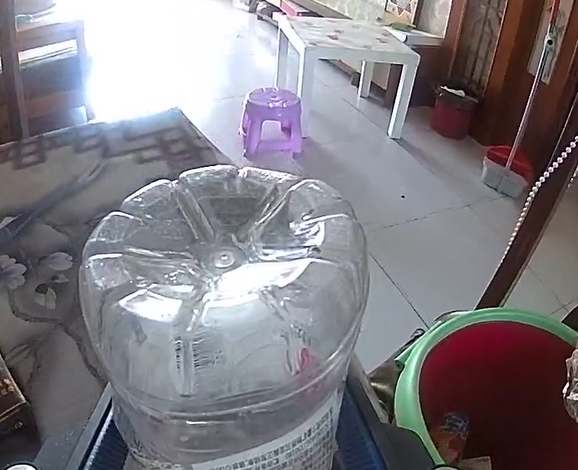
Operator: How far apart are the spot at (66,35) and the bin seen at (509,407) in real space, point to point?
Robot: Estimated: 195.9 centimeters.
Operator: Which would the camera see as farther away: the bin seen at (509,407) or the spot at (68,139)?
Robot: The spot at (68,139), it's more distant.
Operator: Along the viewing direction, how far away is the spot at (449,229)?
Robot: Roughly 173.2 centimeters from the viewpoint.
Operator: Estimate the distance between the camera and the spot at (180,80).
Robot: 253.9 centimeters, roughly.
